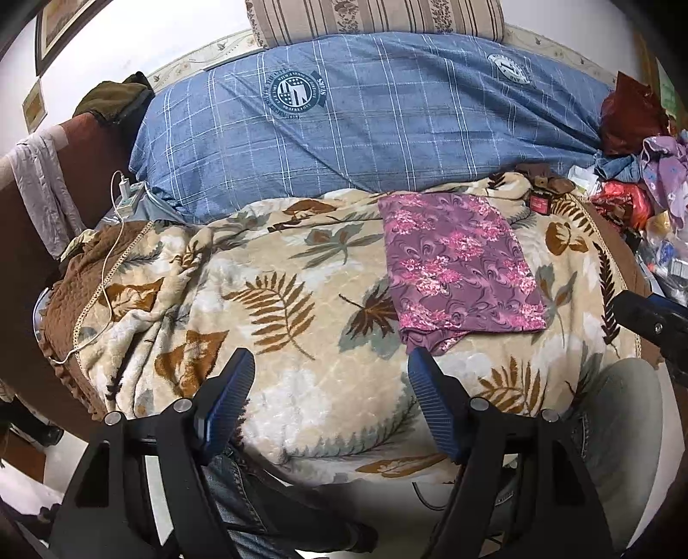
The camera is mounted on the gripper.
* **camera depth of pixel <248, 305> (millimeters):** 398
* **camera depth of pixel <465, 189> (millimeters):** 527
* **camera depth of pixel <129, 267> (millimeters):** 432
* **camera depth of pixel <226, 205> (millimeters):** 621
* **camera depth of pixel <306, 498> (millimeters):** 440
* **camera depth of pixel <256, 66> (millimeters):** 487
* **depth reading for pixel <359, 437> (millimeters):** 259
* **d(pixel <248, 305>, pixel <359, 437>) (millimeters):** 253
